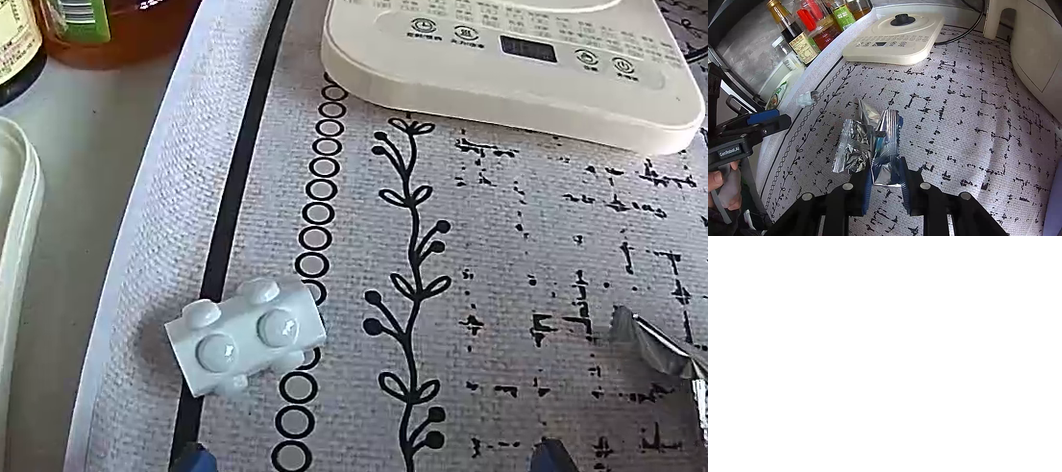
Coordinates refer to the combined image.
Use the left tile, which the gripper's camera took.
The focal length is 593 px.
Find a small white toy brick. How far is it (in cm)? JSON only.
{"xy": [244, 335], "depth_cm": 15.8}
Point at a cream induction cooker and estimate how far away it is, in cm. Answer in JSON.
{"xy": [506, 13], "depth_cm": 24.0}
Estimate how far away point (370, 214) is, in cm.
21.0
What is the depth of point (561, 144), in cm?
23.8
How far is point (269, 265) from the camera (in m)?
0.195
